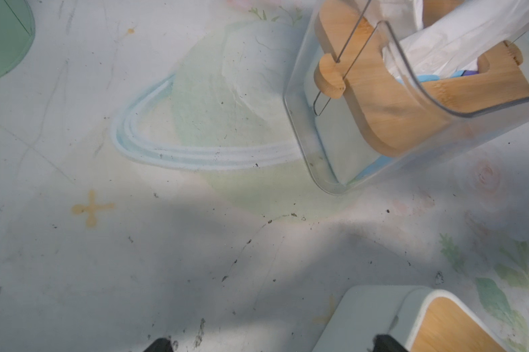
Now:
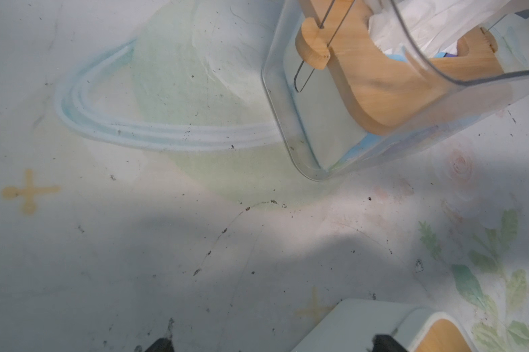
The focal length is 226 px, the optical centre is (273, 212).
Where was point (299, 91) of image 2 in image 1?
[318, 114]
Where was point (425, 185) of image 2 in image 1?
[447, 196]
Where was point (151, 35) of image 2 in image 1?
[187, 69]
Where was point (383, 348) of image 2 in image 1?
on the gripper
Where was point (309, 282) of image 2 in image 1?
[327, 290]
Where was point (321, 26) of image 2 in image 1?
[337, 61]
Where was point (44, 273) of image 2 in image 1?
[103, 276]
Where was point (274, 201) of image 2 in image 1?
[294, 214]
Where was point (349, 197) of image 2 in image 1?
[366, 209]
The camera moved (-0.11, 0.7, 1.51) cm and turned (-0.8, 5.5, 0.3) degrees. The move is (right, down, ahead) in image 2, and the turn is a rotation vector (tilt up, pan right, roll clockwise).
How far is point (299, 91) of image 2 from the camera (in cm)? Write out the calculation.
Same point in image 1: (318, 114)
Lens distortion: small, but non-square pixels can throw off triangulation
Depth: about 17.3 cm
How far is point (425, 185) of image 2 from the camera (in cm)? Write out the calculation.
Same point in image 1: (447, 196)
Lens distortion: small
Corrected for the turn = (447, 196) rotated by (0.8, -5.5, -0.3) degrees = (415, 193)
Shift in x = 415 - 425 = -10 px
Pixels from centre = 415 - 273 = 142 px
Depth = (focal length * move right - pixels from centre * move ahead) / shift = (226 * (-0.11) - 142 * 1.51) / (-10) = (-24.86 - 214.42) / (-10) = -239.28 / (-10) = 23.9 cm
